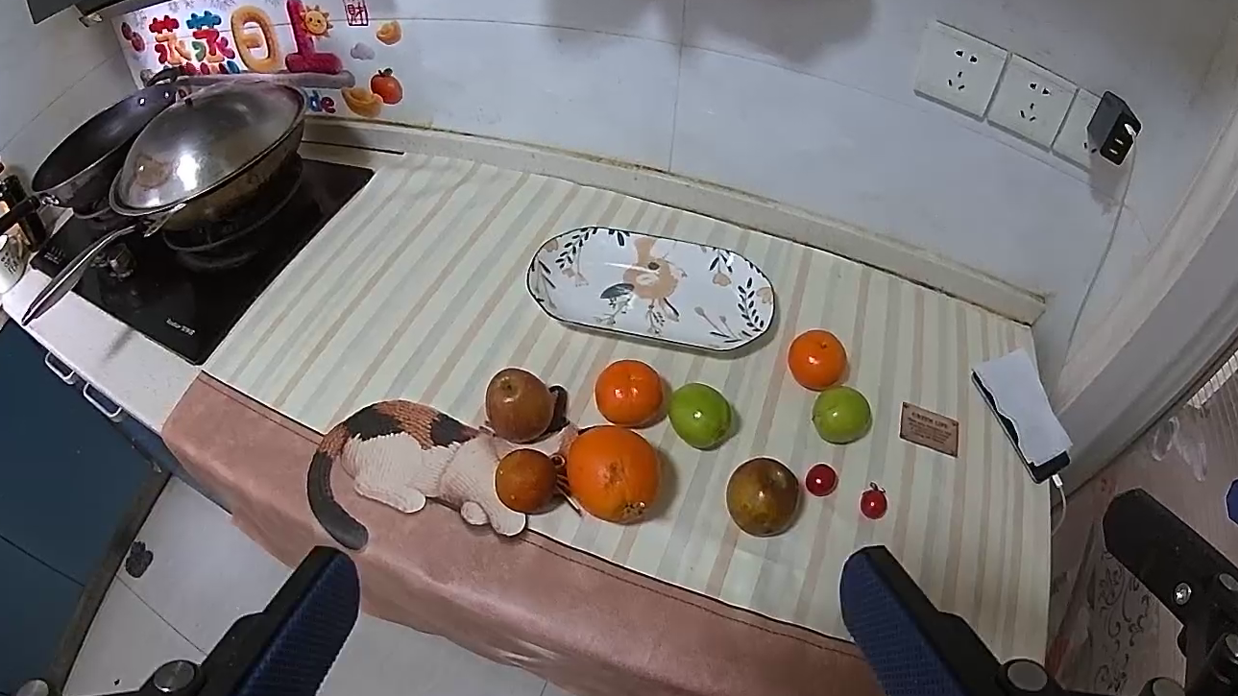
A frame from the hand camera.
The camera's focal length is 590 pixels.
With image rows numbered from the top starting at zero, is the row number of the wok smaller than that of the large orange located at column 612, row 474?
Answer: yes
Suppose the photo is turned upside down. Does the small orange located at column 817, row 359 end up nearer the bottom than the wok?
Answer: no
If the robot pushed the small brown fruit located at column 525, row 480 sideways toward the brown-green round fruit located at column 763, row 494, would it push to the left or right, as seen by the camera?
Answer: right
